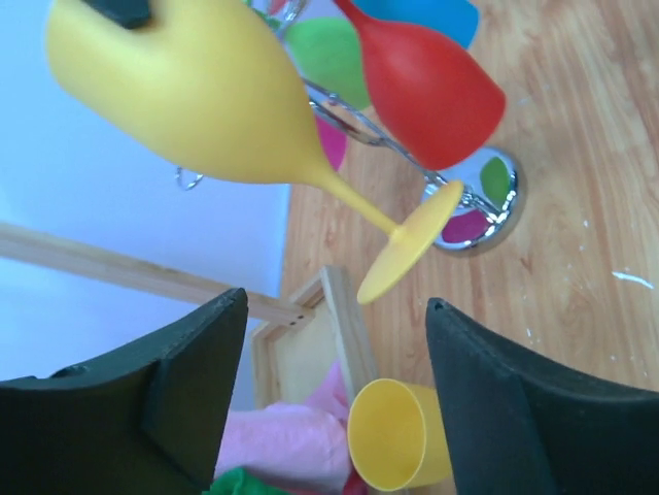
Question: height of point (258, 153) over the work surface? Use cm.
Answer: 35.9

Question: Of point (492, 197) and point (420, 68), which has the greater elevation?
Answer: point (420, 68)

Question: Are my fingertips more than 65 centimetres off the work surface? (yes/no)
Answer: no

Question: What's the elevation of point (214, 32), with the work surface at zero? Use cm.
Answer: 39.4

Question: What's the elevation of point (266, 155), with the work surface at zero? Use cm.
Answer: 35.6

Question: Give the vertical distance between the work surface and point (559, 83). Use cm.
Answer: 0.0

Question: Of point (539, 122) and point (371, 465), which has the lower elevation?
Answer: point (539, 122)

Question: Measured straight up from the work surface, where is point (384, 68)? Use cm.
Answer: 27.1

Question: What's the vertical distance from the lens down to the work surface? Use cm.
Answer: 42.4

